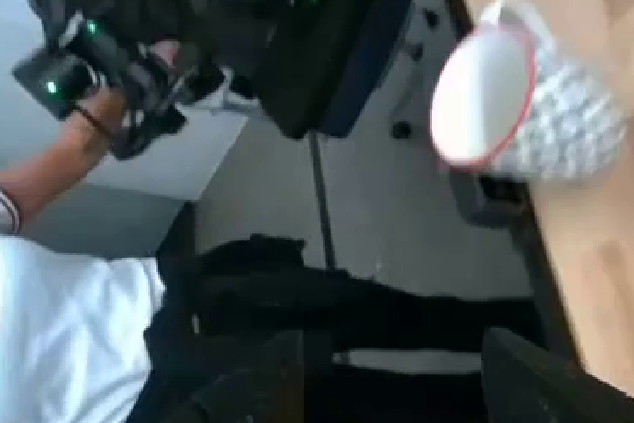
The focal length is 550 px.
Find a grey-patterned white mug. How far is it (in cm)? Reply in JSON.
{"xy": [526, 114], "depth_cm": 29.6}
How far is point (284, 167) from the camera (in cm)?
272.7
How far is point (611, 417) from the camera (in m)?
0.070
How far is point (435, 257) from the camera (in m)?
1.674
